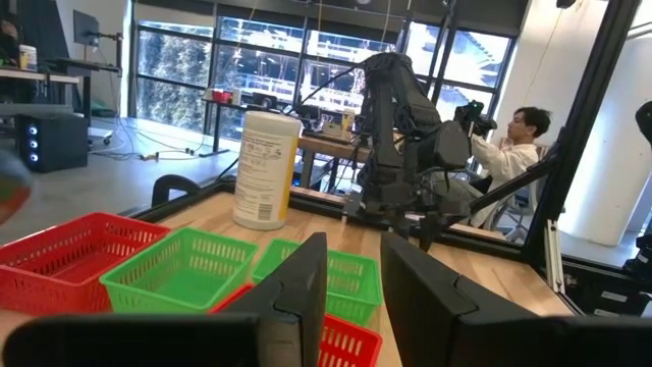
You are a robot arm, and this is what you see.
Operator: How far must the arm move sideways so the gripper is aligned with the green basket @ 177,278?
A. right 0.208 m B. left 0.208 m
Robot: B
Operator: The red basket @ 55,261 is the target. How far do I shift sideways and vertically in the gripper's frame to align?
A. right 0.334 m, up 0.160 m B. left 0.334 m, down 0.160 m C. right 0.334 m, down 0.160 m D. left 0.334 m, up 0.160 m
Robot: B
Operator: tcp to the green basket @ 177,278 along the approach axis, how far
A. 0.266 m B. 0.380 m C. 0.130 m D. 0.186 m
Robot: A
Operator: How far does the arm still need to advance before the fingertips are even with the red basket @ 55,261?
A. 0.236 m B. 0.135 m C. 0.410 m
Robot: A
